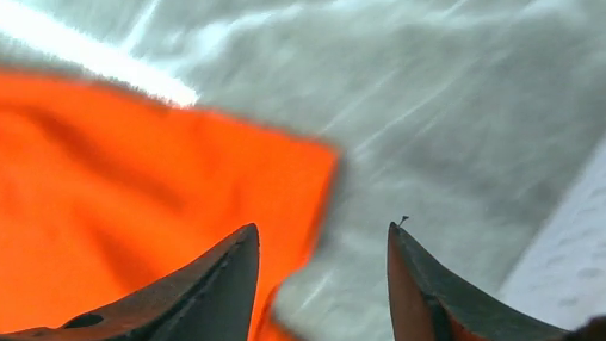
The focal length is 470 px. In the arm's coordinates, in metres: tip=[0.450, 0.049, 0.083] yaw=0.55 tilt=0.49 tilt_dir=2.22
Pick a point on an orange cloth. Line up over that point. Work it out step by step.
Orange cloth: at (87, 190)
Spot straight below the gripper: (335, 161)
Error right in the image ≈ -0.120 m
Error up in the image ≈ -0.016 m
Image right, in the arm's axes = (cos(yaw), sin(yaw)) = (cos(0.55), sin(0.55)) = (0.853, 0.523)
Image up, in the arm's axes = (-sin(yaw), cos(yaw)) = (-0.523, 0.853)
Move = error right × image right + error up × image up = -0.120 × (0.853, 0.523) + (-0.016) × (-0.523, 0.853) = (-0.094, -0.076) m
New position = tip + move = (0.450, 0.049) + (-0.094, -0.076) = (0.356, -0.027) m
Distance to move = √((-0.094)² + (-0.076)²) = 0.121 m
Lined up already (within 0.02 m)? 0.121 ≥ 0.02, so no
